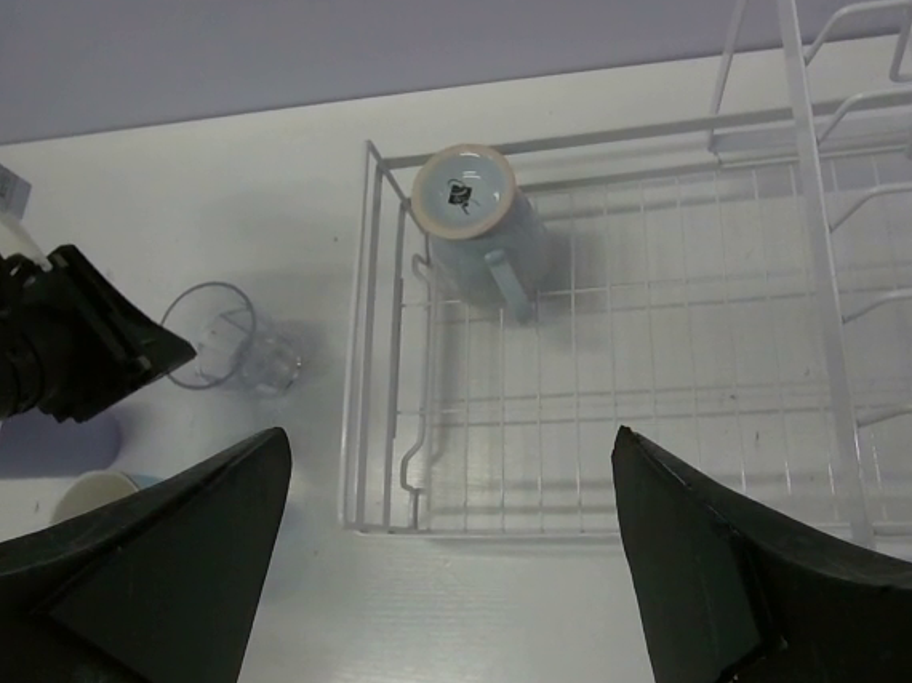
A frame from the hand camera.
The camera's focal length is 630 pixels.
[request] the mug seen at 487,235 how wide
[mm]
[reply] About 75 mm.
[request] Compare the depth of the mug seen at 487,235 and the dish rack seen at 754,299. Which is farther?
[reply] It would be the dish rack.
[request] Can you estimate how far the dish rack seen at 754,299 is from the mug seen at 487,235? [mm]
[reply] Somewhere around 224 mm.
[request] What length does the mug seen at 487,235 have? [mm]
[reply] Estimated 124 mm.
